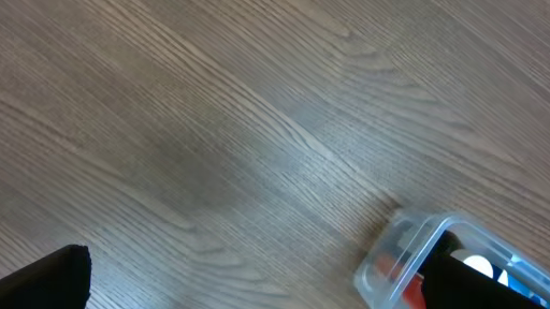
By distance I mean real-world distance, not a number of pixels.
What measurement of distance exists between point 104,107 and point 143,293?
21.1 cm

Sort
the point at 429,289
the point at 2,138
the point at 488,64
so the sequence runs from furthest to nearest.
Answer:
the point at 488,64 > the point at 2,138 > the point at 429,289

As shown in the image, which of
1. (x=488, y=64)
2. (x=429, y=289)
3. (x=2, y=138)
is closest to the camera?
(x=429, y=289)

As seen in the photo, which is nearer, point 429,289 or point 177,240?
point 429,289

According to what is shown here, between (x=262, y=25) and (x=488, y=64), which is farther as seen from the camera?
(x=488, y=64)

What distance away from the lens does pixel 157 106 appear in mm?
379

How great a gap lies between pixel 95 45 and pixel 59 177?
15.1 cm

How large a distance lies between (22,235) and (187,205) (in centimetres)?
18.3

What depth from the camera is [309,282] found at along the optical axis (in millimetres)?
407

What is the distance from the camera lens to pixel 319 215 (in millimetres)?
405

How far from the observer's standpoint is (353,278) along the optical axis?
0.41 meters

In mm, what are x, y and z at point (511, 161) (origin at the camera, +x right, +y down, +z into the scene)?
(282, 8, 429)

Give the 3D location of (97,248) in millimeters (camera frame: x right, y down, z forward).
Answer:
(-197, 104, 377)

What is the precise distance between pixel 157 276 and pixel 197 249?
0.174 feet

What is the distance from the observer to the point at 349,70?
402 mm

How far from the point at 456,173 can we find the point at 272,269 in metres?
0.24

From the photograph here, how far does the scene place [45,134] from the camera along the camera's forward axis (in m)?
0.37

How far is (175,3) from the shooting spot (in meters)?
0.38

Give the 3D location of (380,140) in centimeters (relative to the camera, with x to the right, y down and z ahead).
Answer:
(12.2, -1.7, 40.9)

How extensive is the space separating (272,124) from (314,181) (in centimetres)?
8.1

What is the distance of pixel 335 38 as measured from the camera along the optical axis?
399 millimetres

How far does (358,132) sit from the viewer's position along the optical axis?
40.6 cm

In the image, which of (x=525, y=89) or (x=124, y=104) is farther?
(x=525, y=89)
